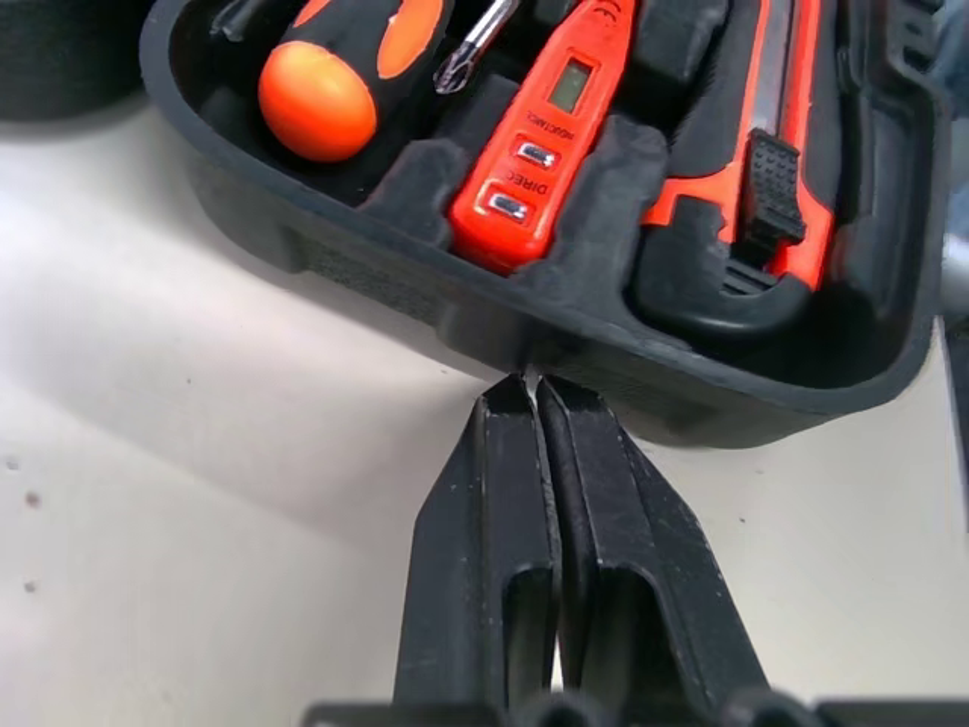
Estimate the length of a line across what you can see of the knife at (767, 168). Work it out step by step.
Real span ~ 3.3 cm
Opposite edges: (670, 148), (836, 183)
Span in pixels = sqrt((836 - 670)**2 + (183 - 148)**2) = 170 px
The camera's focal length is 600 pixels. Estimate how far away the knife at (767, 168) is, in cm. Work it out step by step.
Depth = focal length * real span / span in pixels = 600 * 3.3 / 170 = 11.6 cm
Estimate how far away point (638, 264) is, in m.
0.103
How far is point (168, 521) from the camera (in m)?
0.089
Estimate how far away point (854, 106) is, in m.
0.126
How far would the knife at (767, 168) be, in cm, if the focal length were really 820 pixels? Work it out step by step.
Depth = focal length * real span / span in pixels = 820 * 3.3 / 170 = 15.9 cm
